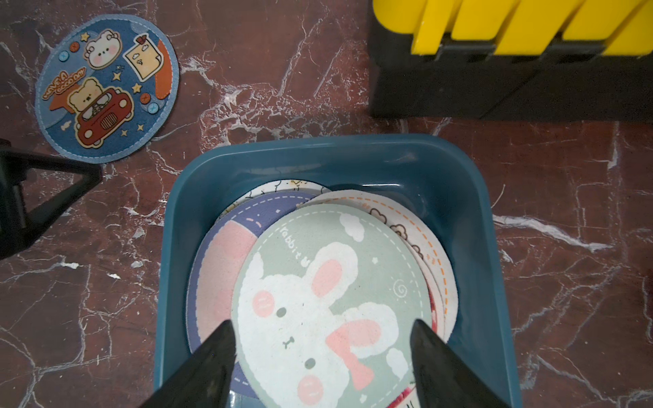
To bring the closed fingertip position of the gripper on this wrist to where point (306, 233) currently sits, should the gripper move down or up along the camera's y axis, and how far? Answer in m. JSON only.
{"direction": "up", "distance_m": 0.022}

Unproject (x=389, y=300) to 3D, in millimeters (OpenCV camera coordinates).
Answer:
(61, 83, 203)

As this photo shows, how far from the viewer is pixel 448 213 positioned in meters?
0.210

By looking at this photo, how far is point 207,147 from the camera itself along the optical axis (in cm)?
26.6

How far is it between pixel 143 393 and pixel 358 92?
1.230 ft

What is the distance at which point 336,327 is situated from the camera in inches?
7.91

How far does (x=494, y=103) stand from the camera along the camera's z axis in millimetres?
214

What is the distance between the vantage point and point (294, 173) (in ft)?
0.744

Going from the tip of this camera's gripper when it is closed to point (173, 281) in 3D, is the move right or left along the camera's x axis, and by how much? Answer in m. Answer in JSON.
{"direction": "left", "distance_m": 0.114}

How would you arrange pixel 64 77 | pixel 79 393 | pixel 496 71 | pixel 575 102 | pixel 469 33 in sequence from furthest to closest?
pixel 64 77 > pixel 79 393 > pixel 575 102 > pixel 496 71 > pixel 469 33

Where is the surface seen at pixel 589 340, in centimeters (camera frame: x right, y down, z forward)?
(25.6, 12.4, 21.8)

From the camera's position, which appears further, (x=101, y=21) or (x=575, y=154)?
(x=101, y=21)

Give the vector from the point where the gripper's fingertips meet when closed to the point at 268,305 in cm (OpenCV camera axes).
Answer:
(-4.7, 3.8, 11.3)

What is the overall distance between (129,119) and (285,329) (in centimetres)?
28.6

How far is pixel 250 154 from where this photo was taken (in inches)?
7.42

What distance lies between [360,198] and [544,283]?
0.198m

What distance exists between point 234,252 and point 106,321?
16.4cm

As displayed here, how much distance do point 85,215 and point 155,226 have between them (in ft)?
0.285

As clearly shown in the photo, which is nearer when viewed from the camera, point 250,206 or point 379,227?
point 379,227

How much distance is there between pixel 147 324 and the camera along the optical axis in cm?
24.2

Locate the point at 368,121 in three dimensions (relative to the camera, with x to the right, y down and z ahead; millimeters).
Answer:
(55, -83, 260)

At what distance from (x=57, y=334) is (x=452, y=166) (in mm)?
423

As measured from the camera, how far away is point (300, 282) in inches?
8.24

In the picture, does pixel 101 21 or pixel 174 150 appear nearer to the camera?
pixel 174 150

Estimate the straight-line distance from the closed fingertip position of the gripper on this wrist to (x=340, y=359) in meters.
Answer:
0.130

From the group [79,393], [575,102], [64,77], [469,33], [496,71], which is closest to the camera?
[469,33]

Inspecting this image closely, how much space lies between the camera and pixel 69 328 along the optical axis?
0.807 ft
